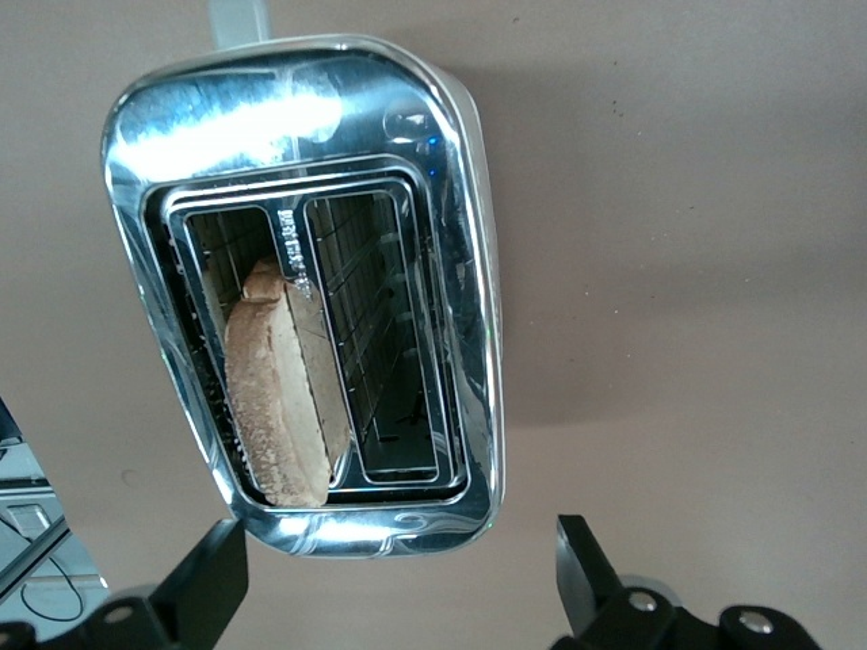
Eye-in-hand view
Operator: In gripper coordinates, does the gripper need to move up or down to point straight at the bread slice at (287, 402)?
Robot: It's up.
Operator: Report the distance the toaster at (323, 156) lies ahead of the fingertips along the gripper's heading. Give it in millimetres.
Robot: Close to 42 mm.
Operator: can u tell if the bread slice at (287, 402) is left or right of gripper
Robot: left
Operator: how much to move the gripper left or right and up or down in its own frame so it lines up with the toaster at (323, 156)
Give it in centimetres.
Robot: You'd move 3.2 cm left and 12.4 cm up.
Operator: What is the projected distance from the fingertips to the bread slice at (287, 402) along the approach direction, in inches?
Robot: 1.7 in from the fingertips.
